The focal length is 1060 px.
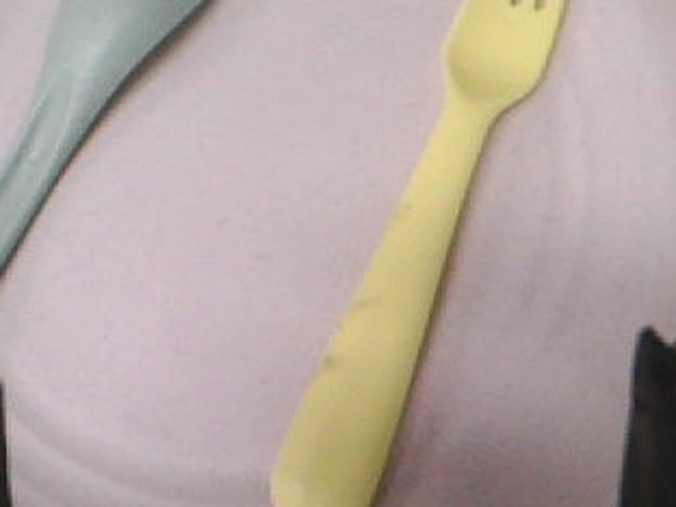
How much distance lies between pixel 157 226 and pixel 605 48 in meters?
0.120

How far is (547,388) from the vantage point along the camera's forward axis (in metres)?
0.244

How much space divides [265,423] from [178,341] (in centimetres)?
2.8

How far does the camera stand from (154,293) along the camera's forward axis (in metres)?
0.254

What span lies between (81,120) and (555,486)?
13.9cm

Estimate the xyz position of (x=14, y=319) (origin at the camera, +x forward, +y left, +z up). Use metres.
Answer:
(0.253, 0.077, -0.016)

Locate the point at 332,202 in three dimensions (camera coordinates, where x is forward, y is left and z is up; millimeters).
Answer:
(260, 1, 12)

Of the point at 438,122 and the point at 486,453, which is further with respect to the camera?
the point at 438,122

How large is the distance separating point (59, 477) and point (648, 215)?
14.7 centimetres

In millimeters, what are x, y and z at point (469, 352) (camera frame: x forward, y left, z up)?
(249, -30, -22)

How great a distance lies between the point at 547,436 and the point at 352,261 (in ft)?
0.194

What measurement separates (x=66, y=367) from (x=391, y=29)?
117 millimetres

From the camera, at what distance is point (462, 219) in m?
0.259

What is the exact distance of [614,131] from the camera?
0.264 m

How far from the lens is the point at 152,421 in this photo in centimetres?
24.6

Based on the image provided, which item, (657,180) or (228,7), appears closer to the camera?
(657,180)

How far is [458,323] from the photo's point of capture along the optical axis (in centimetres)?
25.1

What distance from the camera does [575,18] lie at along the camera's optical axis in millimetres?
273

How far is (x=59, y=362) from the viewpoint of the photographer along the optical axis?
25.0cm

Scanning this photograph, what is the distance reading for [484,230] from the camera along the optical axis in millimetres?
258

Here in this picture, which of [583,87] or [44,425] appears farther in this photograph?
[583,87]
